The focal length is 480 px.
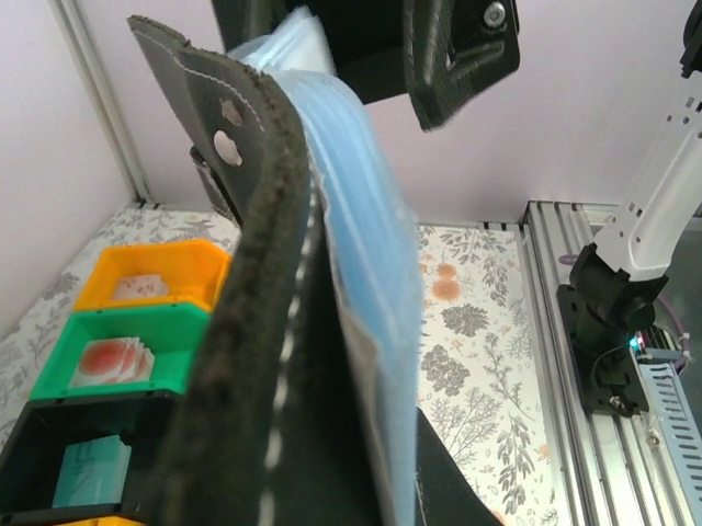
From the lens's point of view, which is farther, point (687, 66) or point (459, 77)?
point (687, 66)

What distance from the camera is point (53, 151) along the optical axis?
0.718 metres

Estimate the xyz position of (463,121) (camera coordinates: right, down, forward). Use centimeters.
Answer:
(17.9, -22.5, 74.5)

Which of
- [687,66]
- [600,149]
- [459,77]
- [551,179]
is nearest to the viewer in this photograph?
[459,77]

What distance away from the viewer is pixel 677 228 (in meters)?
0.434

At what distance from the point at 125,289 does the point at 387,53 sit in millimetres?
590

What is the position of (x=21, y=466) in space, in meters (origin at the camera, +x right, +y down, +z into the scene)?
(-0.309, 0.191, 0.455)

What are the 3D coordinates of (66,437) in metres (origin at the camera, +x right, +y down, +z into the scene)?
(-0.303, 0.186, 0.514)

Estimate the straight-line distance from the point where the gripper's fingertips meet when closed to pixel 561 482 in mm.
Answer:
470

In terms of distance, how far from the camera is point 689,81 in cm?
38.2

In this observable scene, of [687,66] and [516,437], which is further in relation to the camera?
[516,437]

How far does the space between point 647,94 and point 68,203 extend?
89.6 centimetres

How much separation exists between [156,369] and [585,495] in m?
0.506

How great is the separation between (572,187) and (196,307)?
2.071 feet

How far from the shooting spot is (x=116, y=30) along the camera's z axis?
0.731 meters

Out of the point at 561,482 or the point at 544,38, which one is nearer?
the point at 561,482

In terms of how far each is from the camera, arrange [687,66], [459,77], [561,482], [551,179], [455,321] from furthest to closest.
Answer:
[551,179] > [455,321] > [561,482] > [687,66] > [459,77]

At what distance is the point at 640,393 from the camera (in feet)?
1.724

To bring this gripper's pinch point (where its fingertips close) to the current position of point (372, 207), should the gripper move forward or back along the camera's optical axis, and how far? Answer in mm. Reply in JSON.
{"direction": "back", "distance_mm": 33}

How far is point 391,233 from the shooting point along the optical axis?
0.062m

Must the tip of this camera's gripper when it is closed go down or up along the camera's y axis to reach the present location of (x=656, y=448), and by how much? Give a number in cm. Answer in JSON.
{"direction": "down", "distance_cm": 16.3}

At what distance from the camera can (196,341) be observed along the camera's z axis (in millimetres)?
610

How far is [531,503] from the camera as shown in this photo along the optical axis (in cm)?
46.0

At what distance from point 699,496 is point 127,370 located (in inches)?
24.37

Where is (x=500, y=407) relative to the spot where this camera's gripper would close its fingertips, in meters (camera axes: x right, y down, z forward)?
(0.167, 0.132, 0.444)

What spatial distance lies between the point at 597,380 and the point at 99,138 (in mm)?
839

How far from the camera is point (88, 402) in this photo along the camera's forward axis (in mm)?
484
